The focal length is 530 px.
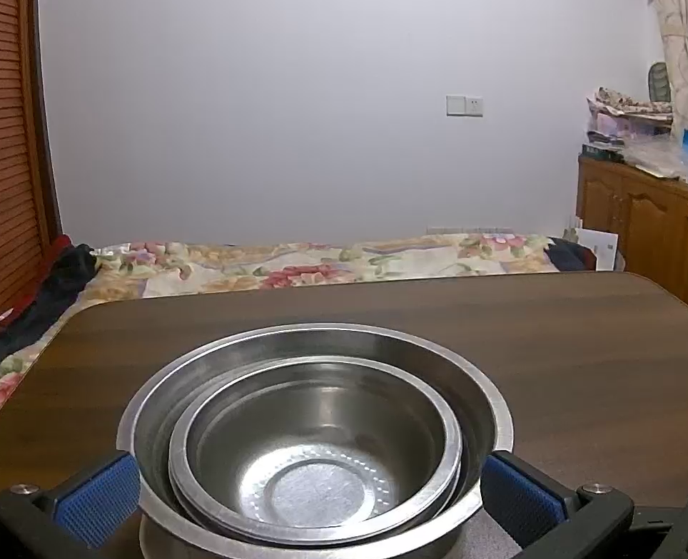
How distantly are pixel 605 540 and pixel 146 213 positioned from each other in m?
2.324

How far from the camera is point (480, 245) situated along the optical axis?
1.552 metres

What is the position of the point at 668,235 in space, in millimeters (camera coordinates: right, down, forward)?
(1138, -182, 1626)

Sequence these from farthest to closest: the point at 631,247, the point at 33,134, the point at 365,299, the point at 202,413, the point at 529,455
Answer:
the point at 631,247 → the point at 33,134 → the point at 365,299 → the point at 529,455 → the point at 202,413

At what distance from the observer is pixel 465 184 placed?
227.2cm

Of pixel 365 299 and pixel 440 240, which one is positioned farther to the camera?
pixel 440 240

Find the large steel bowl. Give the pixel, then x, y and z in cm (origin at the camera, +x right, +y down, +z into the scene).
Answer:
(465, 401), at (5.7, 5.6, 24.0)

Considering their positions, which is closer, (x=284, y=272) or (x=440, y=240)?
(x=284, y=272)

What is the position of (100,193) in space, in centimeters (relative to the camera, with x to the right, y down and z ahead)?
(-105.0, -39.6, 214.7)

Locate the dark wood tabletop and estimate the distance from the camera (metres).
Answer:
(594, 338), 0.432 metres

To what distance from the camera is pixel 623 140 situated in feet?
6.324

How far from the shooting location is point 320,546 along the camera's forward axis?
0.167m

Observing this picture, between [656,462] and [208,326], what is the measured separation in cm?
37.9

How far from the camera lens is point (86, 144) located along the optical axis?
6.785 feet

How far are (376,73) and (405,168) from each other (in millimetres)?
423

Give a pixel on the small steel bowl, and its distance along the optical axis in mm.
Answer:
(316,451), 269 mm

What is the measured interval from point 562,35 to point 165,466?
2.442 metres

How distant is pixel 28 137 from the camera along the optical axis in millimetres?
1154

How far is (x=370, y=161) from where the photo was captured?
2213 millimetres

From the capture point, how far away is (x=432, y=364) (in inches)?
10.36
